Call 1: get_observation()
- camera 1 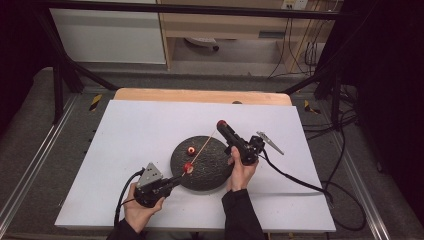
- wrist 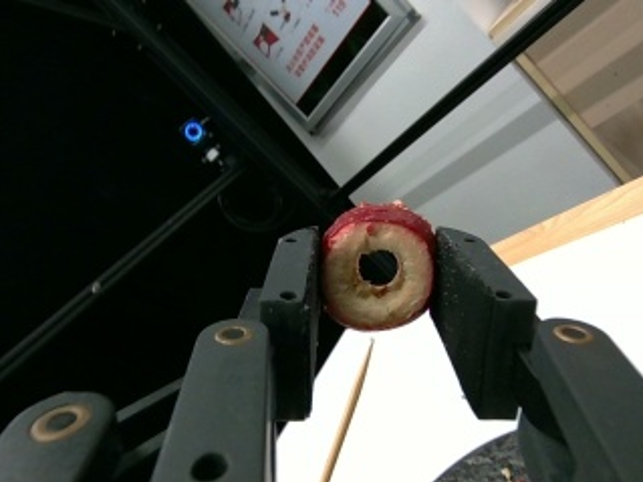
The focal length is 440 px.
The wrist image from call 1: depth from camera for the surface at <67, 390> 112.9 centimetres
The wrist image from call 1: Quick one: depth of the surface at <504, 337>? 7.4 centimetres
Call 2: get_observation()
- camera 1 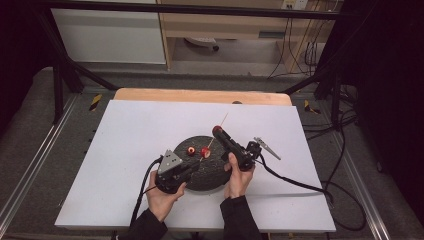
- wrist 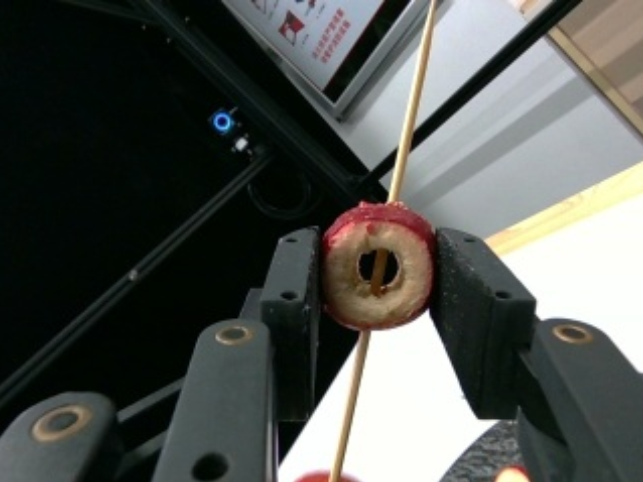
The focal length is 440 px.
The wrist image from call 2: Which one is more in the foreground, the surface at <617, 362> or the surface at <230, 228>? the surface at <617, 362>
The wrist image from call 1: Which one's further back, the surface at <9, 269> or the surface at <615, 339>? the surface at <9, 269>
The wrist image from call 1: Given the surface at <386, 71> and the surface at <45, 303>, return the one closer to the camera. the surface at <45, 303>
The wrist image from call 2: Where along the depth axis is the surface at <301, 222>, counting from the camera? 165.5 centimetres
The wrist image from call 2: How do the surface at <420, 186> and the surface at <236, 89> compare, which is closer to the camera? the surface at <236, 89>
